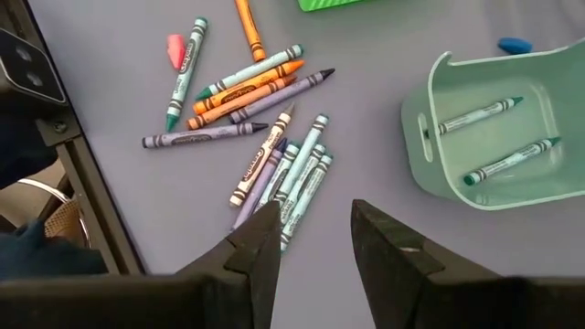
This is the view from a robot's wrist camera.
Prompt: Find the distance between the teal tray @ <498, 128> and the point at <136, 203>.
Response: It comes to 29.4 centimetres.

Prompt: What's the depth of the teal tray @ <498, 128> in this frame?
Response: Close to 24.7 centimetres.

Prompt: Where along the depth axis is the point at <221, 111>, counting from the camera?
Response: The camera is 22.2 centimetres from the point at <221, 111>.

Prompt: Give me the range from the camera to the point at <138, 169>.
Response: 21.8 centimetres or so.

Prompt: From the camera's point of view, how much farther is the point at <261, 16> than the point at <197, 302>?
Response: Depth difference is 20.3 centimetres.

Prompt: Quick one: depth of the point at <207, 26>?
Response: Looks like 23.3 centimetres.

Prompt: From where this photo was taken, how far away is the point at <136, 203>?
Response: Its depth is about 21.6 centimetres.

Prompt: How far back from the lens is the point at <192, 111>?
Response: I'd estimate 22.6 centimetres.

